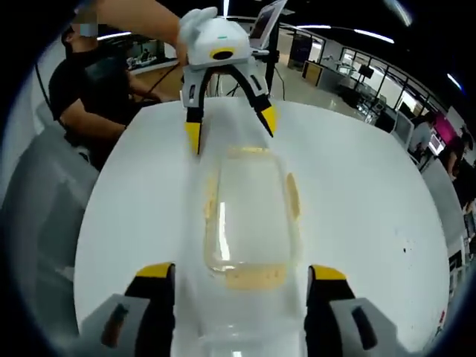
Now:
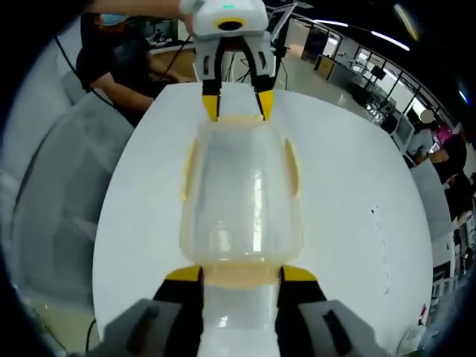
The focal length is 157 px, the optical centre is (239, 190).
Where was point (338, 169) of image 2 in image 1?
[369, 204]
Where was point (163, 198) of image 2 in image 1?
hidden
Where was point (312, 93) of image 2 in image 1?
[304, 101]
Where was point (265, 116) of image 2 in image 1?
moved
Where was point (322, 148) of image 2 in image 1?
[348, 177]
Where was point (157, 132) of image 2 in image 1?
[124, 179]
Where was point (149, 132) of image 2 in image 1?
[115, 178]
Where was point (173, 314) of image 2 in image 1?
on the gripper
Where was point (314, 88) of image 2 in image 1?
[305, 96]
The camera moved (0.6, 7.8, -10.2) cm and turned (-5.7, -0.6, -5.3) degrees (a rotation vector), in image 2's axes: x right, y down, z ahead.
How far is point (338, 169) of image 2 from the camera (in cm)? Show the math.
In image 1: (369, 204)
Lens distortion: too large to triangulate
Depth ≈ 32.0 cm
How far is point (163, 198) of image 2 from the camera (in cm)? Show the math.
In image 1: hidden, so can't triangulate
Depth ≈ 23.7 cm
